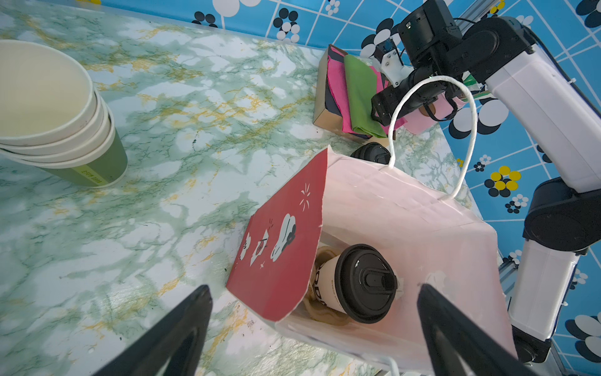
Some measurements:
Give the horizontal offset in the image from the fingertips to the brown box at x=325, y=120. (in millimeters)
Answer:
33 millimeters right
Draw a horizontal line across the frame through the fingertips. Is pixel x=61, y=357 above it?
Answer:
no
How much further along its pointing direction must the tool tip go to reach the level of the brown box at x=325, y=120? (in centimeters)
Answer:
41.8 centimeters
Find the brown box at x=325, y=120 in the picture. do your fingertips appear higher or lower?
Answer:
lower
